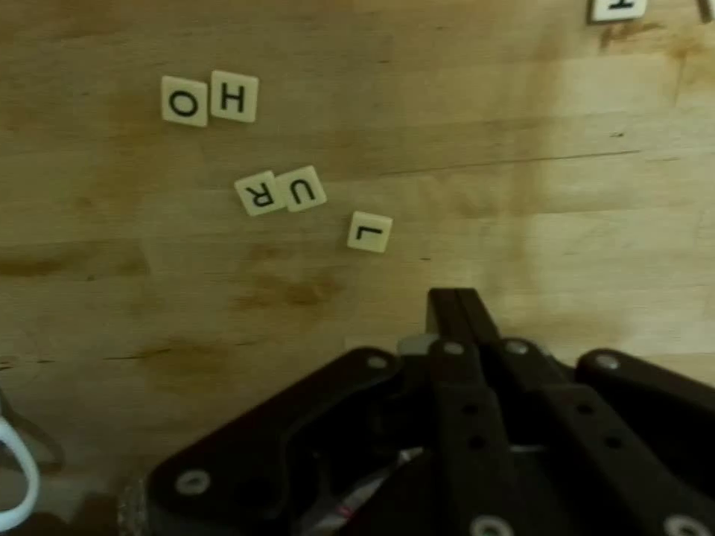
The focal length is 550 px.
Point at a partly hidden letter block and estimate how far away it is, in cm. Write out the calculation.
Location: (259, 192)
Edges: (253, 174), (266, 212)
Size in the image = √((266 − 253)² + (212 − 174)²) = 40 px
Real size ≈ 1.8 cm
Distance from the camera = focal length × real size / size in the image = 550 × 1.8 / 40 = 24.8 cm
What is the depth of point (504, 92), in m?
0.227
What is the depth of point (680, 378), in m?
0.115
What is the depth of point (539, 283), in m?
0.280
